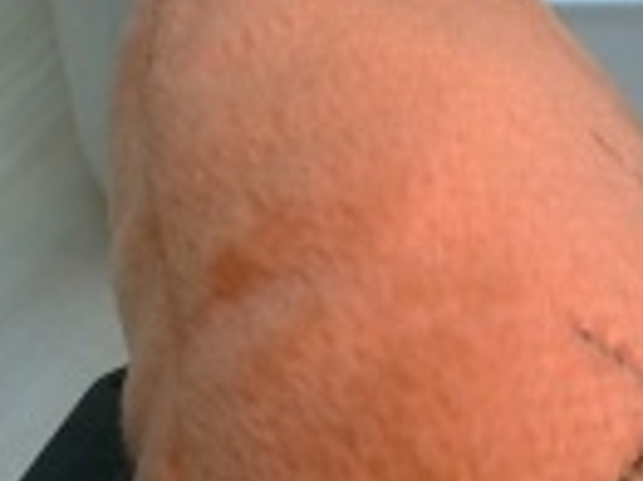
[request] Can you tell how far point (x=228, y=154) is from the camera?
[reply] Somewhere near 3 inches.
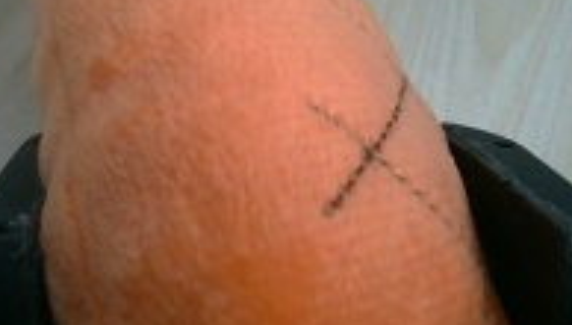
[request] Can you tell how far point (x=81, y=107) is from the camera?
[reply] Somewhere near 3 inches.
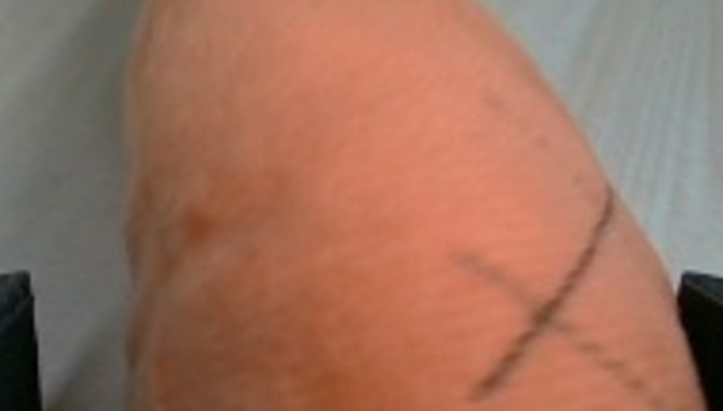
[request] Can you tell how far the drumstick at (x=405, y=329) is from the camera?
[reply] Somewhere near 3 inches.
